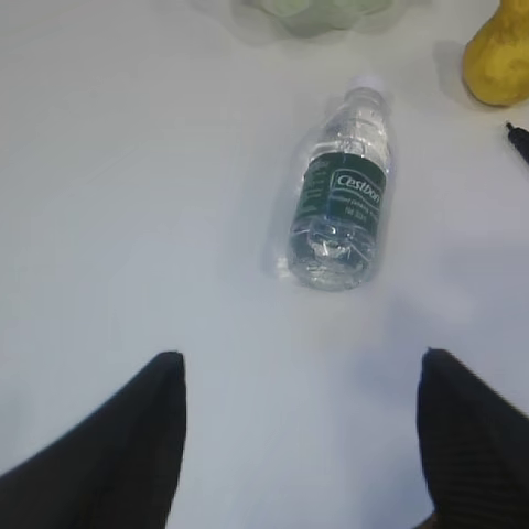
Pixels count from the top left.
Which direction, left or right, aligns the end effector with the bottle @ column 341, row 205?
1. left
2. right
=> 2
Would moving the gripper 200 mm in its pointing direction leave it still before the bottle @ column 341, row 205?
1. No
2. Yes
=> 2
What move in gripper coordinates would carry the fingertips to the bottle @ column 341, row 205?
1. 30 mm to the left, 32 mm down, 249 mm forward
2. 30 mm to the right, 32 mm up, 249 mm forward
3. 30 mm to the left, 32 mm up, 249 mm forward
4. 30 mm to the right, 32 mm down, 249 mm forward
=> 4
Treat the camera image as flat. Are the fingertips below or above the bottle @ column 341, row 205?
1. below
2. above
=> 1
